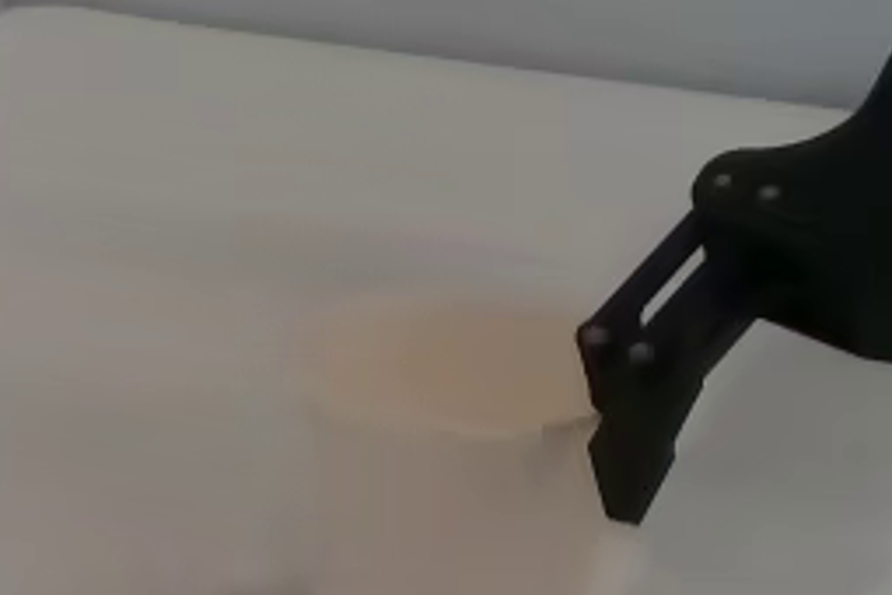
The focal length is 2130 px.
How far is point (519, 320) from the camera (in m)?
0.434
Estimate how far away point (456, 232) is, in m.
0.713
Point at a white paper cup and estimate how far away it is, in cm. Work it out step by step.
Position in the image: (463, 540)
Opposite edges: (315, 528), (602, 524)
Size in the image = sqrt((602 - 315)**2 + (528 - 524)**2) = 287 px
True size ~ 5.6 cm
Distance from the camera = focal length * true size / size in the image = 2130 * 5.6 / 287 = 41.6 cm
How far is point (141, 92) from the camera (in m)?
0.835
